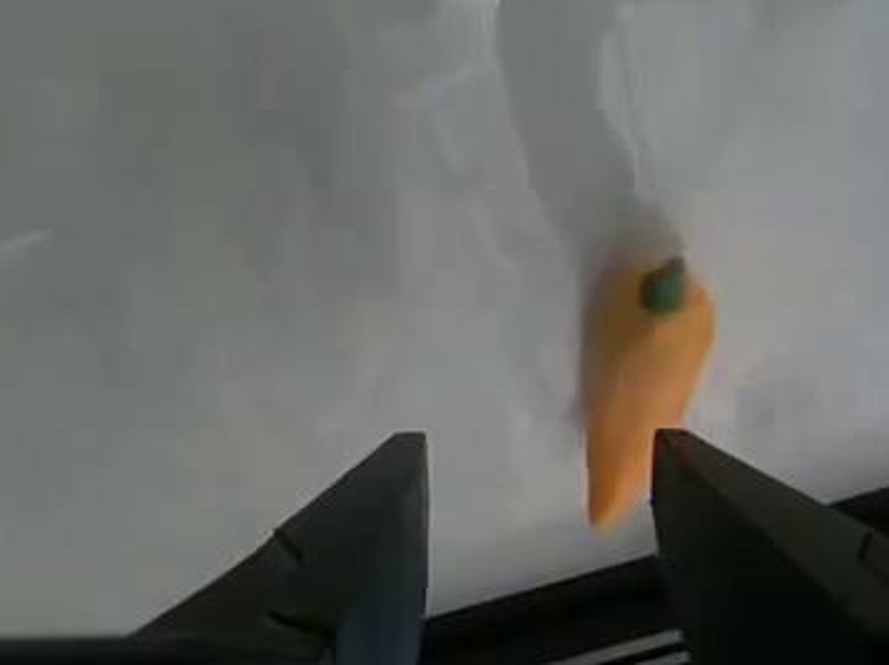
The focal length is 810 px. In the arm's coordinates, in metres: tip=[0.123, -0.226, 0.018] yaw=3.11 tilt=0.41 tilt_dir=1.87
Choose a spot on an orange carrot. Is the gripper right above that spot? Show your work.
Orange carrot: pixel (643, 379)
Where the gripper would land: (497, 315)
Error right in the picture ≈ 0.025 m
Error up in the picture ≈ -0.013 m
Picture right, in the arm's axes = (cos(yaw), sin(yaw)) = (cos(3.11), sin(3.11)) = (-1.000, 0.032)
Picture up, in the arm's axes = (-sin(yaw), cos(yaw)) = (-0.032, -1.000)
Move = error right · picture right + error up · picture up = 0.025 · (-1.000, 0.032) + (-0.013) · (-0.032, -1.000) = (-0.025, 0.014) m
Target = tip + move = (0.123, -0.226) + (-0.025, 0.014) = (0.098, -0.212) m
Length of the move = √((-0.025)² + 0.014²) = 0.029 m
Lined up (within 0.02 m)? 0.029 ≥ 0.02, so no
